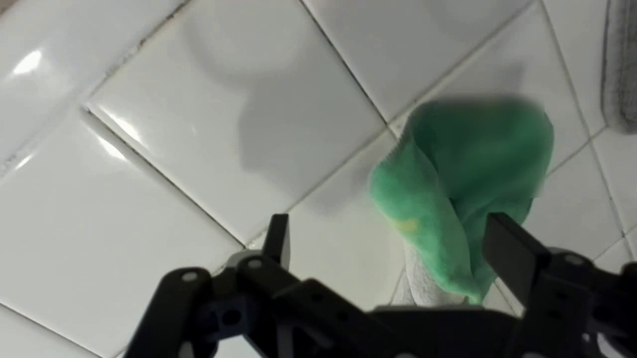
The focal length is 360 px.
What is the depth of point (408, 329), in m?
0.087
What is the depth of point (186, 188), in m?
0.196
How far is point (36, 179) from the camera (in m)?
0.177
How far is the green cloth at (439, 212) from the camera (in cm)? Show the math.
Real size ≈ 13.4 cm
Endpoints: (407, 275), (500, 96)
Apparent size = √((500 − 407)² + (275 − 96)²) = 202 px
Depth = focal length × real size / apparent size = 360 × 13.4 / 202 = 23.9 cm
